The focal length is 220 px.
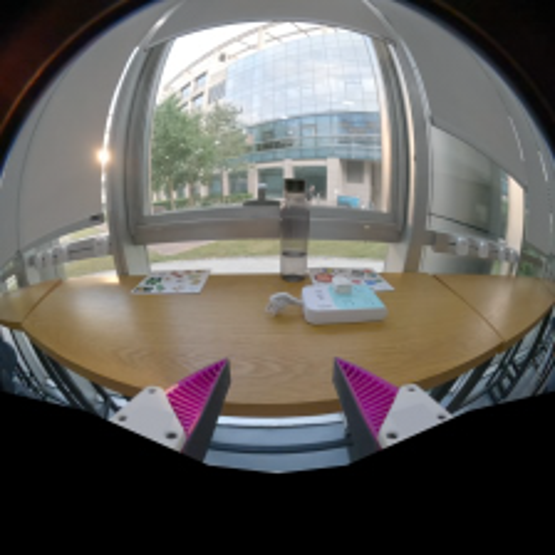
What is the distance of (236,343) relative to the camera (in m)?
0.242

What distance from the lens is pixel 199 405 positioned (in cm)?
8.9

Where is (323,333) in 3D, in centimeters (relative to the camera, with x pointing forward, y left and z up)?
(26.0, -5.6, -7.0)

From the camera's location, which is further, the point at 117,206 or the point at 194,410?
the point at 117,206

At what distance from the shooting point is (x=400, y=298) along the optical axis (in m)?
0.334

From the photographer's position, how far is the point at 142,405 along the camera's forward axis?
75 mm

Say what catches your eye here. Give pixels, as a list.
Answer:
- window [278,112]

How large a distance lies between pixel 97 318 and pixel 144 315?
0.338 ft

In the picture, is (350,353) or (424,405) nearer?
(424,405)

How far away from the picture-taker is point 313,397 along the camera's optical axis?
172 millimetres

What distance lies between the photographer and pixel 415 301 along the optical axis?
32.4cm

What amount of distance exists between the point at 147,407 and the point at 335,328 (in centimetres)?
23.7

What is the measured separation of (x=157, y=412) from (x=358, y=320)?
26.3 cm

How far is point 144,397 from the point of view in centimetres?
8.2

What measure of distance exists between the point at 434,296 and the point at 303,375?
31.7 centimetres

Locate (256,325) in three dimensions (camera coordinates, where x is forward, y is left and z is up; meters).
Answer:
(0.274, 0.028, -0.063)

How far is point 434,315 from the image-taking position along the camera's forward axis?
278 mm

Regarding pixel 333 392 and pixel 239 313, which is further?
pixel 239 313
